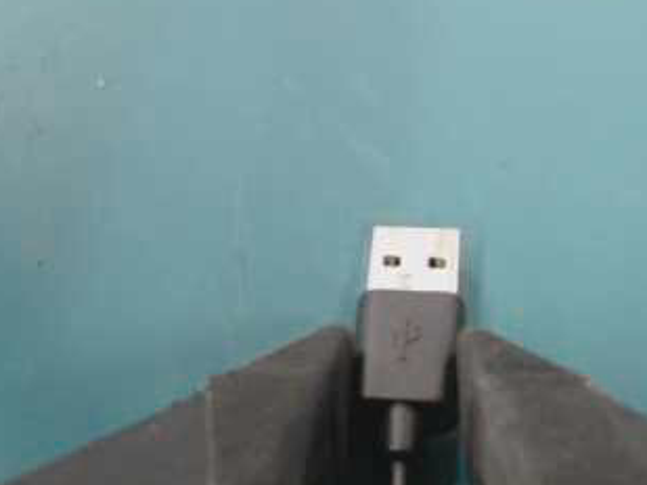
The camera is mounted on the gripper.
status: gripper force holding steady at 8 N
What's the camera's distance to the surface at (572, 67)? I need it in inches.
I'd estimate 6.9 inches.
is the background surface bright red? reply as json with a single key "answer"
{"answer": "no"}
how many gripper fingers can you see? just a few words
two fingers
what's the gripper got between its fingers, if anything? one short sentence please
it's holding a grey usb cable plug with a silver metal end.
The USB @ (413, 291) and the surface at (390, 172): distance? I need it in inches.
Roughly 0.6 inches.
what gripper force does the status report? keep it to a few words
8 N
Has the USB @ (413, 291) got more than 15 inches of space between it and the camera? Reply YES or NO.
NO
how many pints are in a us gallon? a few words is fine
8 pints
